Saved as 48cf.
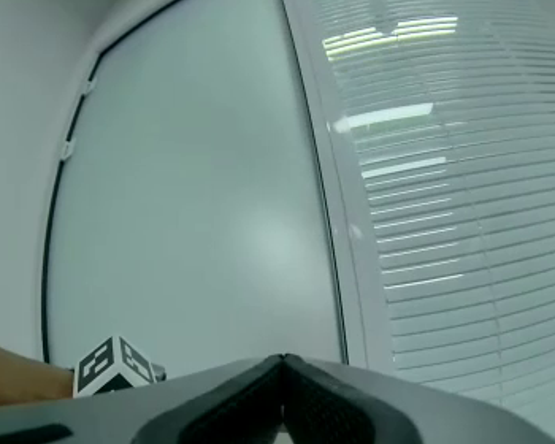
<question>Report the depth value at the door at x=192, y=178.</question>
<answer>44.2 cm</answer>
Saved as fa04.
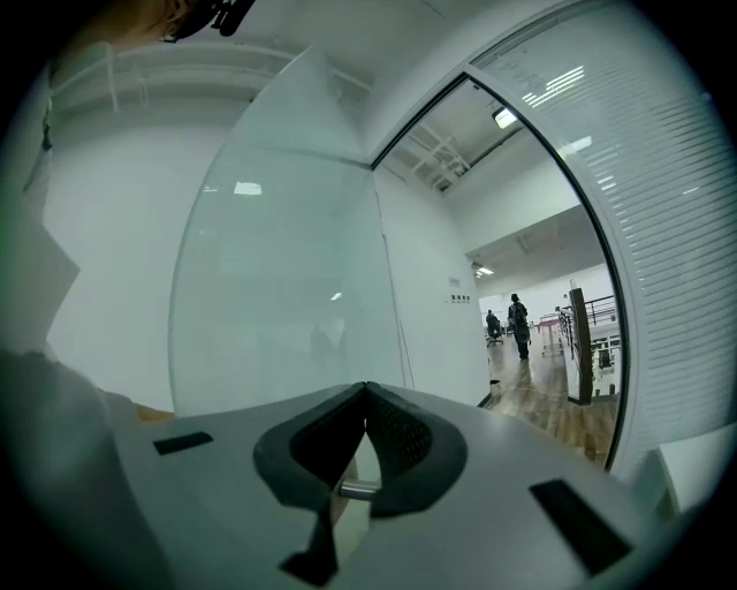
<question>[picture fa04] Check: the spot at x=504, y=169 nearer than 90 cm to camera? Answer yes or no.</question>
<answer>no</answer>
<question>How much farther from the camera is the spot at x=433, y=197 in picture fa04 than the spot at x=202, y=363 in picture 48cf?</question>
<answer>185.8 cm</answer>
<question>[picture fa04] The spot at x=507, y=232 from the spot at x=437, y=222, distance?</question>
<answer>94.4 cm</answer>
